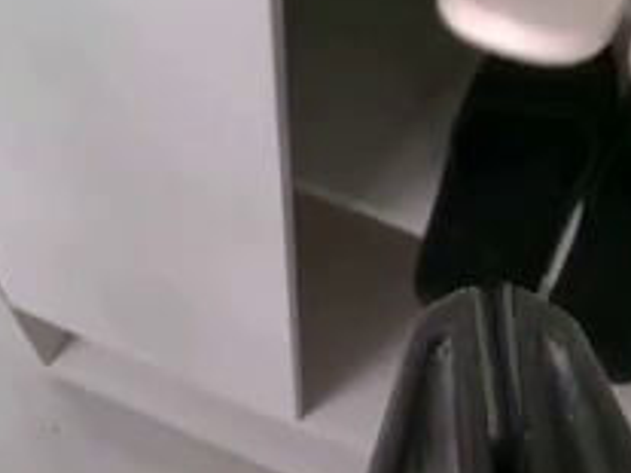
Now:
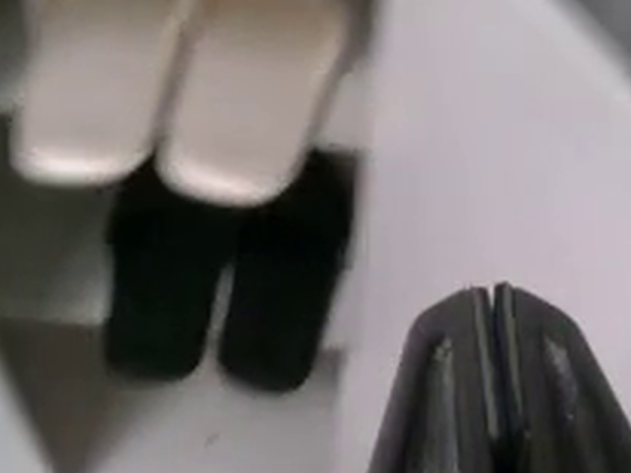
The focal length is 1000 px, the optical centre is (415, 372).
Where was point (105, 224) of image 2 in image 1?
[451, 119]
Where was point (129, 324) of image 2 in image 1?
[448, 248]
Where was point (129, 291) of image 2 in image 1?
[457, 209]
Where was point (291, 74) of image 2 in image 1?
out of view
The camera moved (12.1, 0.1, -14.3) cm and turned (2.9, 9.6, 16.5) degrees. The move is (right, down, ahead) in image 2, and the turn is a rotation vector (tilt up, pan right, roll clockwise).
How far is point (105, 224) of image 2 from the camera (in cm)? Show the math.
Match in image 1: (451, 119)
Lens distortion: small
With the camera's turn undone = (451, 119) rotated by (-2.9, -9.6, -16.5) degrees = (219, 193)
Shift in x = 219 - 105 = 114 px
Pixels from centre = 219 - 415 = -196 px
Depth = (focal length * move right - pixels from centre * move ahead) / shift = (1000 * 12.1 - (-196) * (-14.3)) / 114 = (12100 - 2802.8) / 114 = 9297.2 / 114 = 81.6 cm
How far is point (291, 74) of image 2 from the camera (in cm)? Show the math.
Match in image 1: out of view, so can't triangulate
Estimated depth: about 59.1 cm
